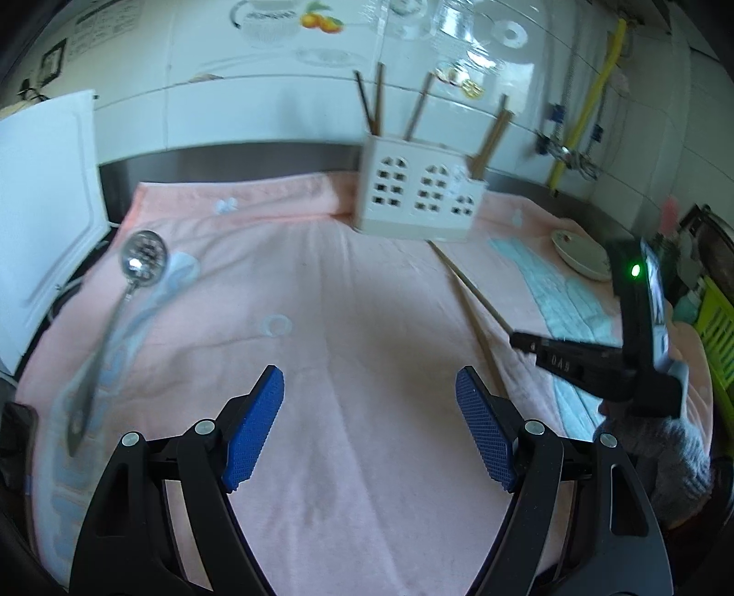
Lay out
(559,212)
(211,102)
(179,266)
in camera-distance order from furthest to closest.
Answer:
(559,212), (211,102), (179,266)

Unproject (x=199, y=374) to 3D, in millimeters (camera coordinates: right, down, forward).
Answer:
(-131, 60, 184)

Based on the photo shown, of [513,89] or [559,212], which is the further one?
[559,212]

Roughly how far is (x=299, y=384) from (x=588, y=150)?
739mm

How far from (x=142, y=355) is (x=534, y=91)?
0.721 meters

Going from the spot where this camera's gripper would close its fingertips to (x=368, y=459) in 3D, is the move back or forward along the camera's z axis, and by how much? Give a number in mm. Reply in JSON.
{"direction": "forward", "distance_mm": 32}

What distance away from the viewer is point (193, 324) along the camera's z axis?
219 mm

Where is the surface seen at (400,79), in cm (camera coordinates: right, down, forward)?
(4.9, -34.5, 34.9)

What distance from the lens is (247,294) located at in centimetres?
26.4

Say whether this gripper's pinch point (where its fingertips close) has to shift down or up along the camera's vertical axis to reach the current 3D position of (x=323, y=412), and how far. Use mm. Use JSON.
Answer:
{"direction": "down", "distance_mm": 47}

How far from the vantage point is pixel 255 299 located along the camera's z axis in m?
0.260

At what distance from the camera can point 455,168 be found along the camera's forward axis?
0.354 metres

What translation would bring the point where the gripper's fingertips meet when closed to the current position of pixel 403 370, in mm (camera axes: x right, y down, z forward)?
(28, 26, 95)

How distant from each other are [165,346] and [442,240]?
0.398 metres

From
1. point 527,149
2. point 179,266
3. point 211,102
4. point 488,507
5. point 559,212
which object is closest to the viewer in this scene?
point 488,507

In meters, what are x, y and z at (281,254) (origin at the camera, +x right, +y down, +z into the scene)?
(-0.106, -0.051, 0.326)

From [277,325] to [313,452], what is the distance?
0.119m

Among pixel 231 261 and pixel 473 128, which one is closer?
pixel 231 261

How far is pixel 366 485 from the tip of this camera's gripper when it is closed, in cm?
8.5

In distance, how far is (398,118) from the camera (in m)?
0.395

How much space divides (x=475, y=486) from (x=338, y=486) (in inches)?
3.69

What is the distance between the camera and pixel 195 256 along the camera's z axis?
0.963 ft

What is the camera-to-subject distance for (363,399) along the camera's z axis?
0.200 m

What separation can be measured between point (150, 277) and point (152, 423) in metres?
0.177

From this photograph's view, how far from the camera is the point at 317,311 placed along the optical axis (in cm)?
26.3

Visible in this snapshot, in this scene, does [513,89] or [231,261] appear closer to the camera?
[231,261]

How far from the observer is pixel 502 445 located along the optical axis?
0.068 metres
